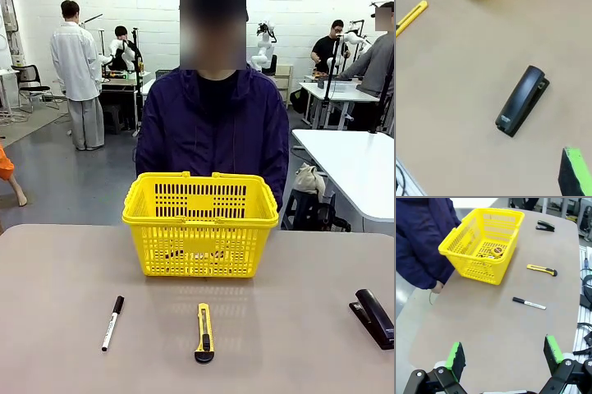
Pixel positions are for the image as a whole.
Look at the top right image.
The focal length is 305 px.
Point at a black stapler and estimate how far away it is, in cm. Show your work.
Pixel: (522, 99)
Edge pixels: (502, 132), (541, 71)
Size in pixels = sqrt((541 - 502)^2 + (132 - 71)^2) = 72 px
True size: about 11.7 cm
Depth = focal length * true size / size in pixels = 305 * 11.7 / 72 = 49.6 cm
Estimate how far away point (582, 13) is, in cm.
58.7
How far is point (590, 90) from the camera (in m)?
0.501
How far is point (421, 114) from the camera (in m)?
0.573
